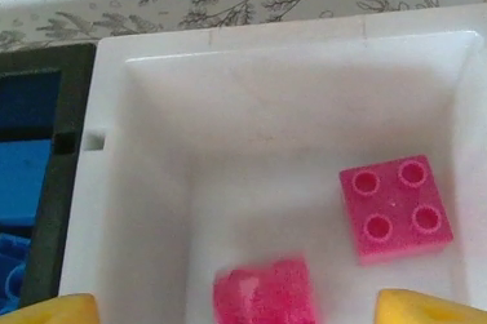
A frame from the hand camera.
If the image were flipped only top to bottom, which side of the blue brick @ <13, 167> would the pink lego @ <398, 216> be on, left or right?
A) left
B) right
B
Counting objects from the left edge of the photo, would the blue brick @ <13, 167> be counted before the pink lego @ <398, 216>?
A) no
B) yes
B
